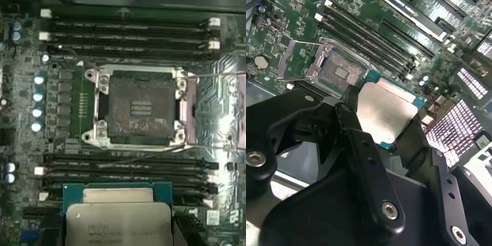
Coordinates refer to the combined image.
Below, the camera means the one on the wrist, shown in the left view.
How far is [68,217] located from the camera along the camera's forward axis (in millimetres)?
149

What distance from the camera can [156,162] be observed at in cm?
33.9

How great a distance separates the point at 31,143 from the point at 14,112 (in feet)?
0.10

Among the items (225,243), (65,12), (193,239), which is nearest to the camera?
(193,239)

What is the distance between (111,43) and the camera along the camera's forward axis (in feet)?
1.09

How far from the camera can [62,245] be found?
0.14m

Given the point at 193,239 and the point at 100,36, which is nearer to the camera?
the point at 193,239

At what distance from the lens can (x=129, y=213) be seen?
15.1 cm

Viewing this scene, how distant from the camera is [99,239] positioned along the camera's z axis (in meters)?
0.15

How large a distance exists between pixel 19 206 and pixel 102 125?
10.3 cm

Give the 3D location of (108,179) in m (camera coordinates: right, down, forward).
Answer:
(-0.013, 0.050, 0.334)

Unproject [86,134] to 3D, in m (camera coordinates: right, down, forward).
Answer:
(-0.033, 0.010, 0.332)

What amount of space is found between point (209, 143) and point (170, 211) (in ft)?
0.66

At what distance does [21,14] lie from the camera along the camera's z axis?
12.83 inches

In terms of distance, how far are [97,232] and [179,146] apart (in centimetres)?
20.1

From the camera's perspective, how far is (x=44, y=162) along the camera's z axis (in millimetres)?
320

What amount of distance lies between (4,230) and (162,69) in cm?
20.0

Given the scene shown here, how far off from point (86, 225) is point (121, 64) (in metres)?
0.21

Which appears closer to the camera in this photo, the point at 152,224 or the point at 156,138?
the point at 152,224

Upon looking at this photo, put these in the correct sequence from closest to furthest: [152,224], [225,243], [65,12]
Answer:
1. [152,224]
2. [65,12]
3. [225,243]

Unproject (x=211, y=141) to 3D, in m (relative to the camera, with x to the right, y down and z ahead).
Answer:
(0.079, 0.016, 0.344)

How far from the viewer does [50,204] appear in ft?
1.09
